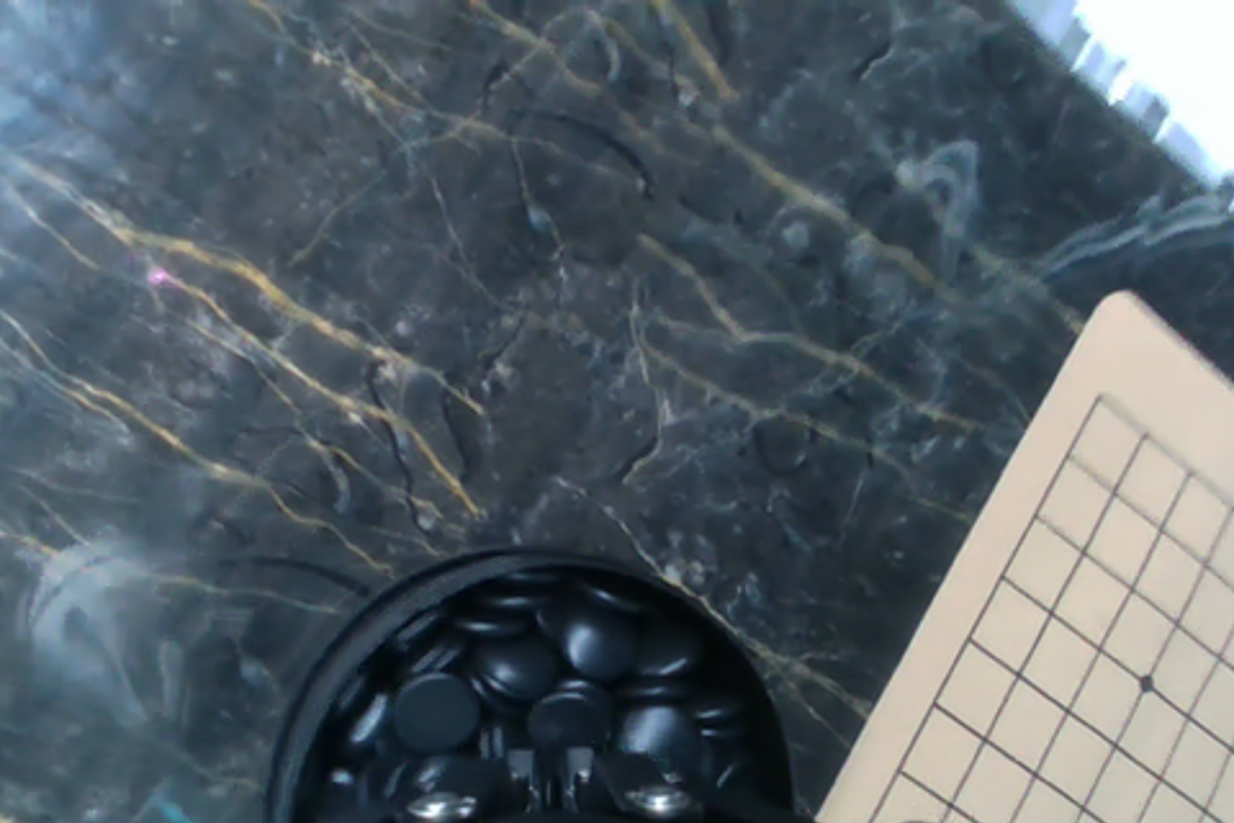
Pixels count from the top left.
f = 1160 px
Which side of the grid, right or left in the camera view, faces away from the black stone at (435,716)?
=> right
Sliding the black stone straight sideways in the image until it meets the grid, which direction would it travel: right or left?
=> right
